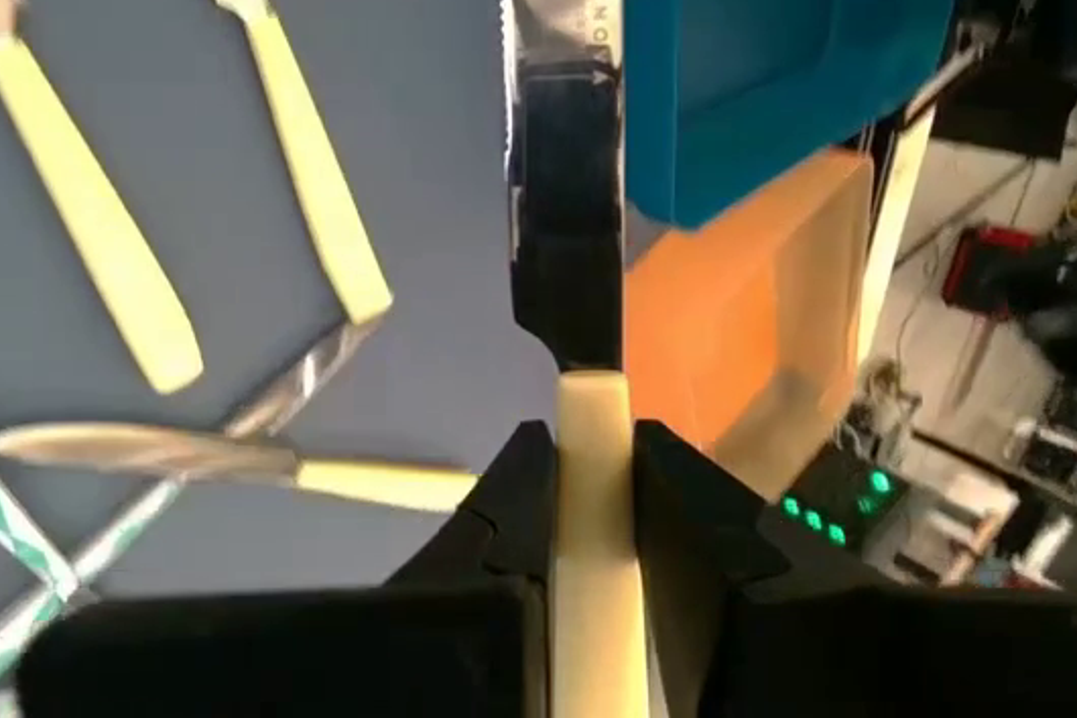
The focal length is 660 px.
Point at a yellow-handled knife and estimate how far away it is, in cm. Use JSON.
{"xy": [129, 279], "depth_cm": 20.5}
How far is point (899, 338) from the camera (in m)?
3.940
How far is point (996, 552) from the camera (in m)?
3.272
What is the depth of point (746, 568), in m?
0.062
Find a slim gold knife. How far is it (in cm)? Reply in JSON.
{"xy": [102, 446], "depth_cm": 22.5}
